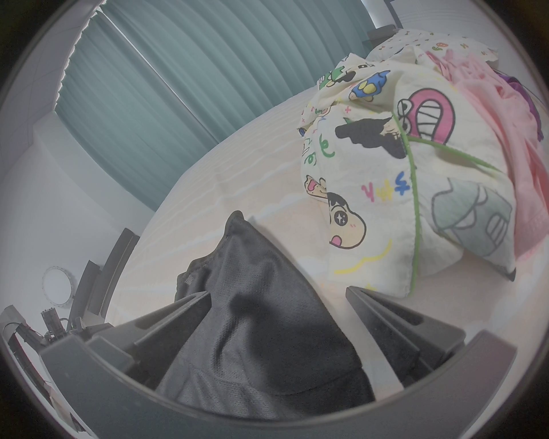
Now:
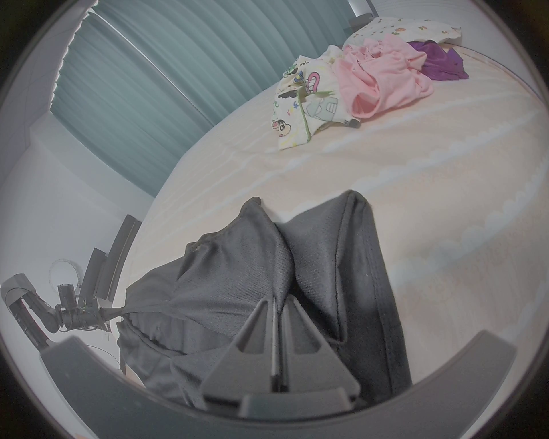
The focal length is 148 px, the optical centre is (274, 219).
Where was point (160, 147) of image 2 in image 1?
[162, 160]
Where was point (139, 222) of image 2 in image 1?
[137, 237]
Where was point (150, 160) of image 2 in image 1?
[151, 173]
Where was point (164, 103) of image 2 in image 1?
[167, 114]
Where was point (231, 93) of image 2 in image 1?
[239, 107]
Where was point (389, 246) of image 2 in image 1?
out of view
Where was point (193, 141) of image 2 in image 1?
[195, 157]
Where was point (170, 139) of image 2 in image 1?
[171, 153]
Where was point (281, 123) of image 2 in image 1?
[339, 208]
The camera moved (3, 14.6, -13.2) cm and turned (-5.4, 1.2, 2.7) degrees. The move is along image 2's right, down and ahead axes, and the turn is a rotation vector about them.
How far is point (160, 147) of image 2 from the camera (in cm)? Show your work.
In image 1: (162, 160)
Lens distortion: too large to triangulate
Estimated depth ≈ 148.0 cm
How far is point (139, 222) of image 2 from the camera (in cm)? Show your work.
In image 1: (137, 237)
Lens distortion: too large to triangulate
Estimated depth ≈ 167.4 cm
